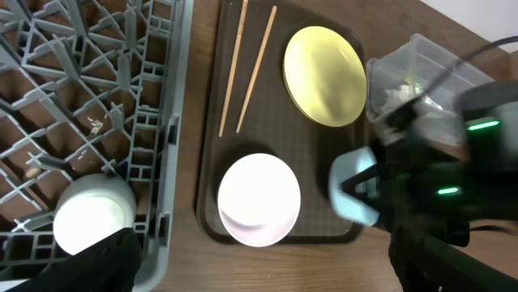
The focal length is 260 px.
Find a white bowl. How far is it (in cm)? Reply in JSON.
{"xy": [260, 191], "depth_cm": 38.8}
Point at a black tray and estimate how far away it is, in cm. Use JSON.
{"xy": [279, 133], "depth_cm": 42.6}
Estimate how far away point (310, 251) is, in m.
0.42
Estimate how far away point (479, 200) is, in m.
0.23
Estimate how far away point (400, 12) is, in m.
0.62
